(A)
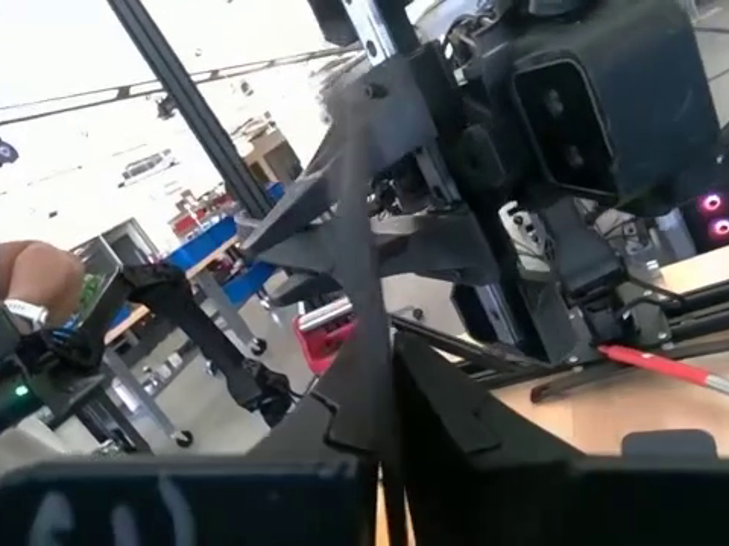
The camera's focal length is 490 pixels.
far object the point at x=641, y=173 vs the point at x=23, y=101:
the point at x=23, y=101
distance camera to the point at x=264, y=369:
0.945 m
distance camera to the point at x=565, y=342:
0.203 m
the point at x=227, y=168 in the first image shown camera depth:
0.722 m
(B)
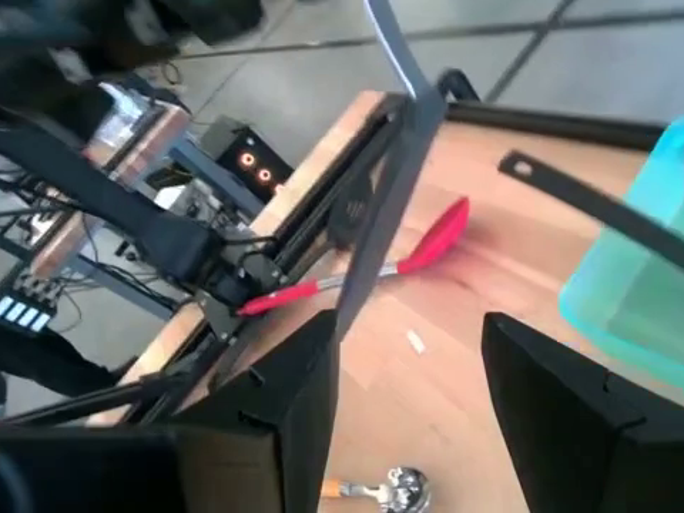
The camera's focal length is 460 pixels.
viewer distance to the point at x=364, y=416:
0.445 m
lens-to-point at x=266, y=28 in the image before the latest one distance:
4.943 m
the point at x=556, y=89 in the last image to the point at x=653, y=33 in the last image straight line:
0.375 m
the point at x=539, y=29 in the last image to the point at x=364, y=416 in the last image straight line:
2.235 m
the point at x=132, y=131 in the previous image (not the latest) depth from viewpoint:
4.621 m
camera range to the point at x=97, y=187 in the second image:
0.512 m
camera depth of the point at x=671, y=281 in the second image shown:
0.332 m
